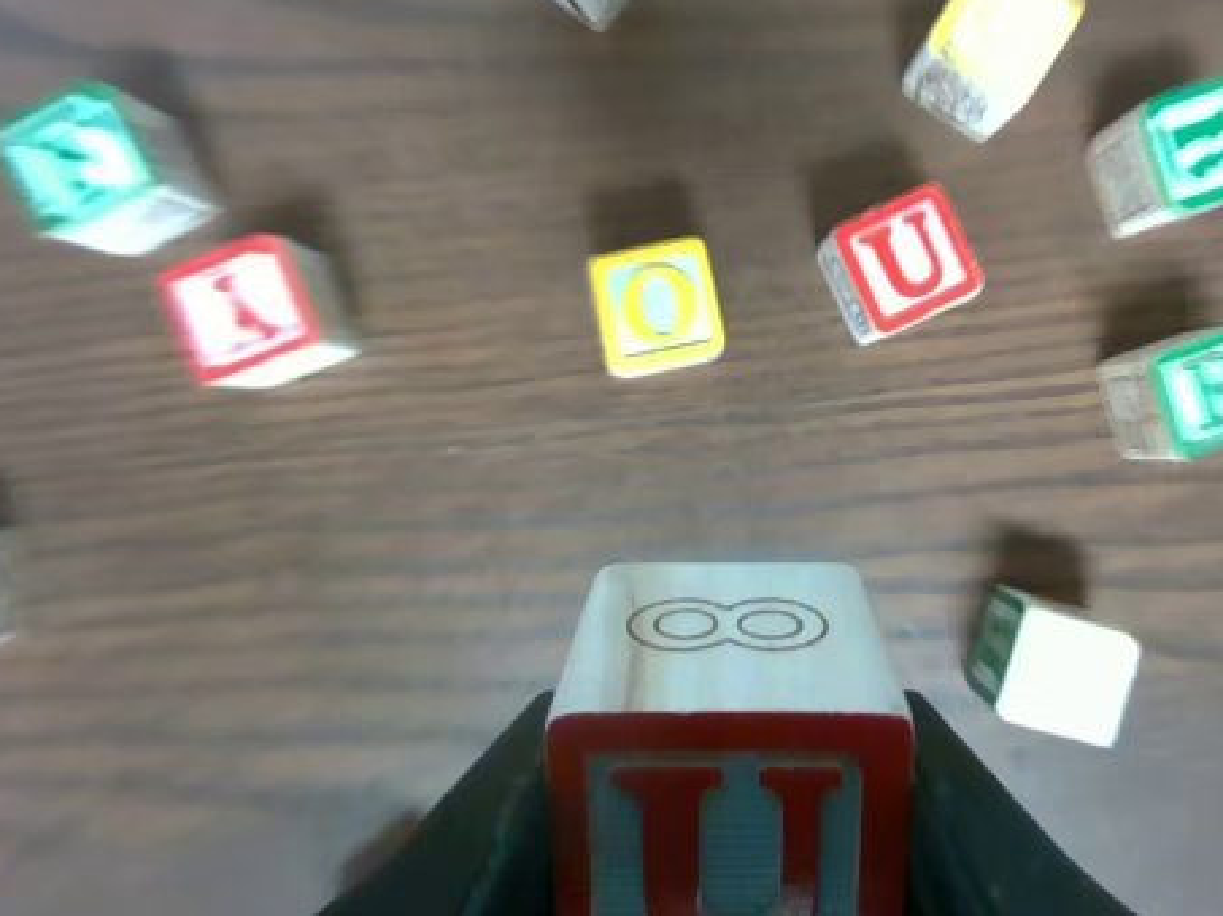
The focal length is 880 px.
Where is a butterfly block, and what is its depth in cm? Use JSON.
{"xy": [1183, 158], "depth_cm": 22.1}
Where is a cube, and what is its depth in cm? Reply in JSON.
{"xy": [1011, 17], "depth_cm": 21.8}
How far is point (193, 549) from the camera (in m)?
0.25
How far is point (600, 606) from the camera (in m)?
0.09
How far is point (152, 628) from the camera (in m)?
0.25
